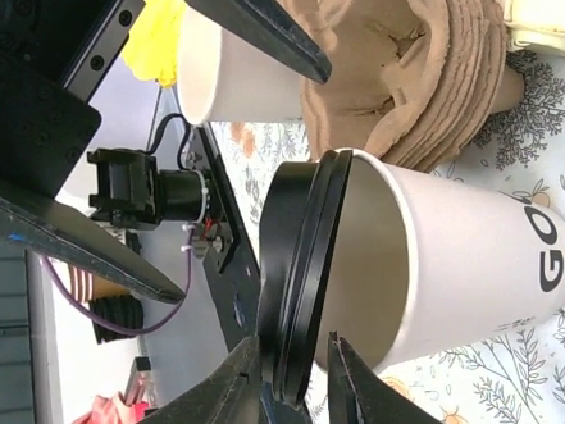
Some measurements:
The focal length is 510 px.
Question: How far forward until the jaws are level with the black lid at (x=305, y=195)? In millimeters, please.
Answer: Around 38mm

Question: How far should the hand move laterally to line up with the black lid at (x=305, y=195)? In millimeters, please.
Answer: 3mm right

